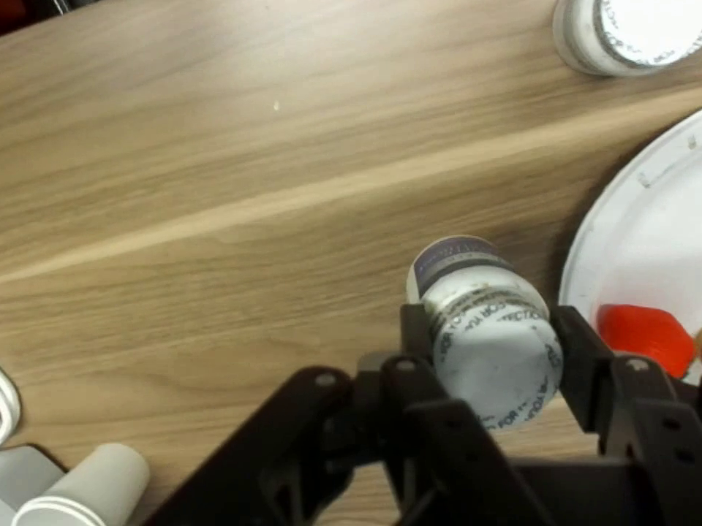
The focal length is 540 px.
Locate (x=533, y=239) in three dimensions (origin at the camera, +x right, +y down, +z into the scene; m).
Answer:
(0.100, -0.013, 0.286)

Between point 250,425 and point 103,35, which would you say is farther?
point 103,35

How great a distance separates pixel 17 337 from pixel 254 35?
0.849 ft

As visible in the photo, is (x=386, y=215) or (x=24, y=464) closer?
(x=386, y=215)

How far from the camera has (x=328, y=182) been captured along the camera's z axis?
0.976ft

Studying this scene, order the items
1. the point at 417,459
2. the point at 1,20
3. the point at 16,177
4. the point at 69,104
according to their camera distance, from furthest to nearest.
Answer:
1. the point at 1,20
2. the point at 16,177
3. the point at 69,104
4. the point at 417,459

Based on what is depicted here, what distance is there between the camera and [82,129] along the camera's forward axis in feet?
1.03

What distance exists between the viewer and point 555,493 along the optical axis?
0.282 ft

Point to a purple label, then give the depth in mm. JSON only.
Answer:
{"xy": [457, 257], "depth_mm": 188}

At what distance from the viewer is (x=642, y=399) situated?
0.10m

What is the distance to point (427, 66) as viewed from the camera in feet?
0.88

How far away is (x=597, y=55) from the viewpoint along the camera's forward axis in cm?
19.2

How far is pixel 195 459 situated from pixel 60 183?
205mm

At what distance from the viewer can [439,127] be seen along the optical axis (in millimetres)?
276

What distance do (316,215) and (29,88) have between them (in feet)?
0.57

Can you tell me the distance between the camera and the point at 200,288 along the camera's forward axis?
1.105 ft

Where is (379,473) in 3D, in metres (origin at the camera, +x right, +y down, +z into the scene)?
(0.019, 0.144, 0.364)

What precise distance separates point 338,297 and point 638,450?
0.24 m
